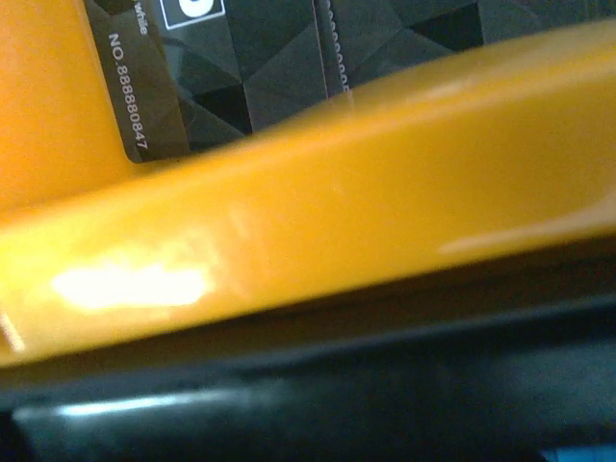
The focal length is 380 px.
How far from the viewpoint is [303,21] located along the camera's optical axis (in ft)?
0.259

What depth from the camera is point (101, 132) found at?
97 mm

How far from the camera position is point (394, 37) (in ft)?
0.254

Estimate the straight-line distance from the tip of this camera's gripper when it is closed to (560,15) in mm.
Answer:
91

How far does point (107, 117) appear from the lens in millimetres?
98

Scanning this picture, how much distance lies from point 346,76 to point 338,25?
0.010 meters

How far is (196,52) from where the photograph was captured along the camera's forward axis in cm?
8.5

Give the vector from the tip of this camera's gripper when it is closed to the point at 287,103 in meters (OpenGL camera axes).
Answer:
(-0.006, 0.061, 0.012)

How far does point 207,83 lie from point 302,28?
2.5cm

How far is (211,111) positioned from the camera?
0.088m

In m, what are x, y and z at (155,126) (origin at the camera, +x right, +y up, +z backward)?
(-0.038, 0.025, -0.093)

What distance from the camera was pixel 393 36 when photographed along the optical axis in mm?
77

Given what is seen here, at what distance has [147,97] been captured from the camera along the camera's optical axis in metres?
0.091

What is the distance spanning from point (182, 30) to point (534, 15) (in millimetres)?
74

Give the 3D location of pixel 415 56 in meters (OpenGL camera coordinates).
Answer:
(0.023, 0.036, -0.079)

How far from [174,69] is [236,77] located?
0.050ft

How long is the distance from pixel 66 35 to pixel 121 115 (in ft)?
0.072

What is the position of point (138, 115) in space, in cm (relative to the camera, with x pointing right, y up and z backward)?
(-4.2, 2.8, -9.3)

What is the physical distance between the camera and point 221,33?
82mm
